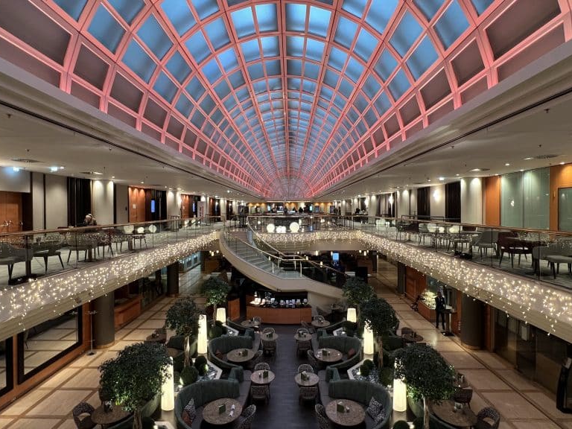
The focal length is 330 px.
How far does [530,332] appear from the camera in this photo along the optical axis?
39.7 ft

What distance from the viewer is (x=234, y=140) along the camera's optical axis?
30850 mm

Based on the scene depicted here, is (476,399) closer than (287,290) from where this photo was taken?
Yes

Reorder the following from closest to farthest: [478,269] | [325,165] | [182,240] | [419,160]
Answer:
[478,269] < [419,160] < [182,240] < [325,165]

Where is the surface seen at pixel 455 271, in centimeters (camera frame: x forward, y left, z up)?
(1095, -565, -190)

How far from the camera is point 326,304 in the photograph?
20.4 meters

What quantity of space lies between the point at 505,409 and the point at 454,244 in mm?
5100

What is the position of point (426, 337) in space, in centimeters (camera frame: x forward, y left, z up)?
(1593, -680, -593)

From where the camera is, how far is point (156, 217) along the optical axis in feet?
96.5

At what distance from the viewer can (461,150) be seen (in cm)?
1096

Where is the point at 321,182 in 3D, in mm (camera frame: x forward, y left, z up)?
(55690, -5991, 5361)

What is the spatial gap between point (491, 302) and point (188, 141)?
17705mm

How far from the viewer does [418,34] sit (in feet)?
37.5

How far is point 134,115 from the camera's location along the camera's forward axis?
13.3 meters

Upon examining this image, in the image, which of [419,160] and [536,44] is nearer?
[536,44]

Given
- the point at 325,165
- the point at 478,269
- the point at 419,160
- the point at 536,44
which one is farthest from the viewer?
the point at 325,165

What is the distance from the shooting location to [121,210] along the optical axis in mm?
23446

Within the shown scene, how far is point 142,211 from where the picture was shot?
27.2 metres

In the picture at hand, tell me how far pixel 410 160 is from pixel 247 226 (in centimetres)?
1357

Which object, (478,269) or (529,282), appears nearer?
(529,282)

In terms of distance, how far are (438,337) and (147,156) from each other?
1540 centimetres

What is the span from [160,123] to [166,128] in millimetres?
512

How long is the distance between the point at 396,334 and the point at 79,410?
13374mm
